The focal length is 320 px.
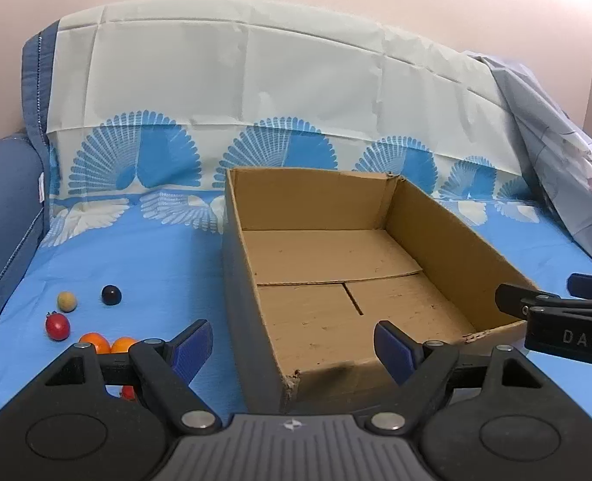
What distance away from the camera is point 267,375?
0.187 m

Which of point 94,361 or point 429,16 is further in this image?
point 429,16

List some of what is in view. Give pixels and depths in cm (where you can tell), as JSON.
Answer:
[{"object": "cardboard box", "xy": [348, 270], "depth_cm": 44.0}, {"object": "fruits", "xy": [95, 342]}]

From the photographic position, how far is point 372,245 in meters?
0.505

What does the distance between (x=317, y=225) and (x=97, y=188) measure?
431 mm

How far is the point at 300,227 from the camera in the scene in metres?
0.515

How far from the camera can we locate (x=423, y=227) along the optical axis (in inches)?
18.12

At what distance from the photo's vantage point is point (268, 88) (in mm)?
601

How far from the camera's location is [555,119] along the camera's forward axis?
71.5 centimetres

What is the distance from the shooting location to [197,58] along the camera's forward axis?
0.534m

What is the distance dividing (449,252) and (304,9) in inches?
22.75

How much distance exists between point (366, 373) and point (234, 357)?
18.6 centimetres

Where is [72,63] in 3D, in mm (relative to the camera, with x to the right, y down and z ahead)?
(-433, -348, 445)

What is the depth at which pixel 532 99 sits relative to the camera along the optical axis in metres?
0.744

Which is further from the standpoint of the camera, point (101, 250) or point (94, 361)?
point (101, 250)

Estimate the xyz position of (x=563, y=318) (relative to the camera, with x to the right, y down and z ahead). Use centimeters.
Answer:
(12.7, 3.6, 11.1)

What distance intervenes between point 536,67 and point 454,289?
133.3 cm

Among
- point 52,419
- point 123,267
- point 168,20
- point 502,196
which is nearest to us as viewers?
point 52,419
